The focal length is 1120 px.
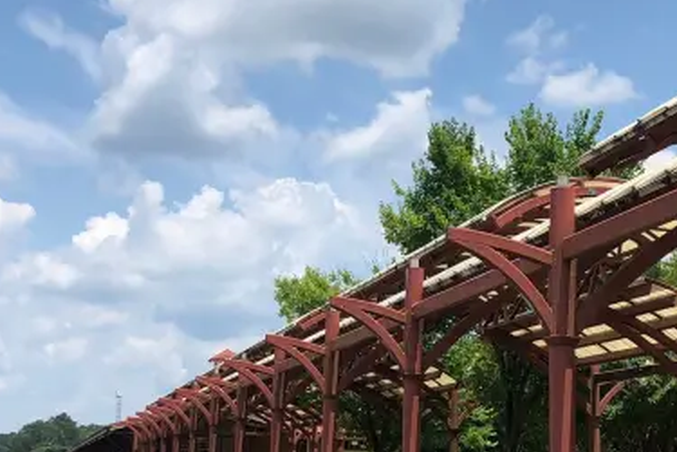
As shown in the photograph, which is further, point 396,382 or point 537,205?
point 396,382

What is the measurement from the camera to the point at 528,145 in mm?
28275

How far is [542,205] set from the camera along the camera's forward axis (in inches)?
516

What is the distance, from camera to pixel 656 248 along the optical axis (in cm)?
940

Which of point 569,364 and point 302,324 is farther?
point 302,324

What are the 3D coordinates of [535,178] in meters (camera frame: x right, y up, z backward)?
(4.93, 1.19, -27.89)

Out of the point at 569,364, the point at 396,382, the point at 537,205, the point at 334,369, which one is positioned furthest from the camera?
the point at 396,382

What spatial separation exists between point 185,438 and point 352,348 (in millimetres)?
26757

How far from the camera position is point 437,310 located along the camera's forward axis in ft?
46.6

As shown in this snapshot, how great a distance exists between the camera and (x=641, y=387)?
1101 inches

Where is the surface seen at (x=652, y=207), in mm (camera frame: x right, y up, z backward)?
(2520, 151, -8874)

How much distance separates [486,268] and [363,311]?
9.93 feet

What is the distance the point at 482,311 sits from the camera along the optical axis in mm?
15236

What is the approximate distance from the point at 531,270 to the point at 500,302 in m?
3.73

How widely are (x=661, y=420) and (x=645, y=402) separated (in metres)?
2.61

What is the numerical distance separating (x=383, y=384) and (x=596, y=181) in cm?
1453

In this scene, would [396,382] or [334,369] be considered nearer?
[334,369]

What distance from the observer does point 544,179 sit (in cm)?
2797

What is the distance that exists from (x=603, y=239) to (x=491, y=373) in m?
17.2

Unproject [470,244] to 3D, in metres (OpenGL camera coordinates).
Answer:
(1.35, -0.20, -11.37)

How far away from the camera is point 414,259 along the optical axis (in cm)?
1535

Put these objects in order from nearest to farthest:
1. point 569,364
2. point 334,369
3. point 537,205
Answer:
point 569,364 < point 537,205 < point 334,369

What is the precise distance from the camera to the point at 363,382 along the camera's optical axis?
25.1 meters
